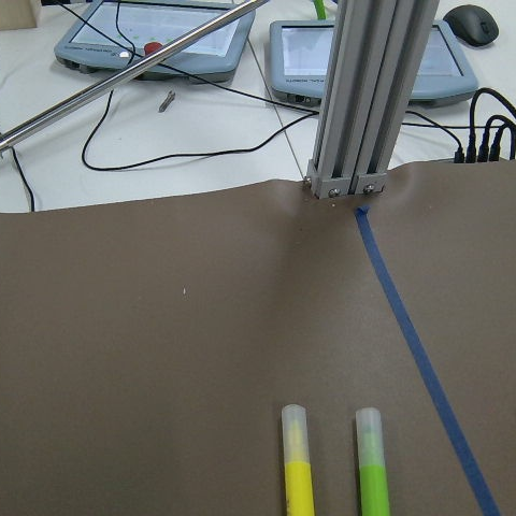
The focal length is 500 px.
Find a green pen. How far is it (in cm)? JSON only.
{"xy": [369, 425], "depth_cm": 31.6}
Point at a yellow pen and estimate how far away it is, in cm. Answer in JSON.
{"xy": [295, 434], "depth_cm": 31.5}
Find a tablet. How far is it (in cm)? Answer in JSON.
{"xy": [300, 43], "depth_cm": 79.6}
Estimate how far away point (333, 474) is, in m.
0.306
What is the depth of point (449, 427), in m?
0.323
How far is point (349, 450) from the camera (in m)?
0.315
